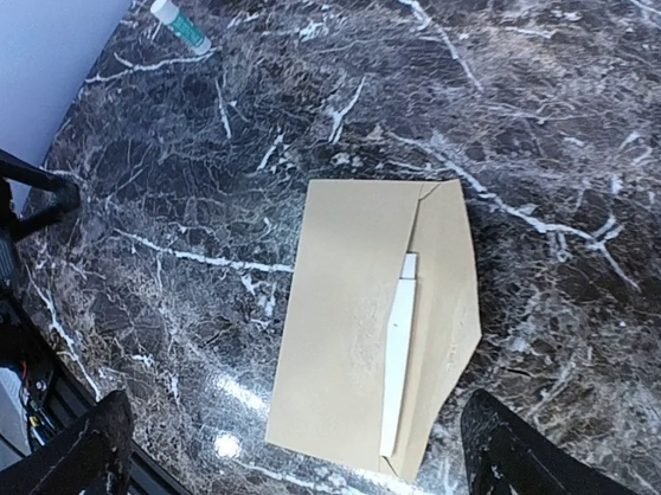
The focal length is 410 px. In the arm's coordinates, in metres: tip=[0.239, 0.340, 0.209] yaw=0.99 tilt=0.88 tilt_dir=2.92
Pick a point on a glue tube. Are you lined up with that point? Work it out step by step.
Glue tube: at (166, 10)
Where the gripper would land if it went straight down: (408, 376)
Gap right in the image ≈ -0.201 m
Gap up in the image ≈ 0.361 m
Image right, in the arm's axes = (cos(yaw), sin(yaw)) = (cos(0.99), sin(0.99)) = (0.549, 0.836)
Image up, in the arm's axes = (-sin(yaw), cos(yaw)) = (-0.836, 0.549)
Move = gap right × image right + gap up × image up = -0.201 × (0.549, 0.836) + 0.361 × (-0.836, 0.549) = (-0.412, 0.030) m
Target = tip + move = (0.239, 0.340) + (-0.412, 0.030) = (-0.173, 0.370) m
Length of the move = √((-0.412)² + 0.030²) = 0.413 m
Lined up (within 0.02 m)? 0.413 ≥ 0.02, so no
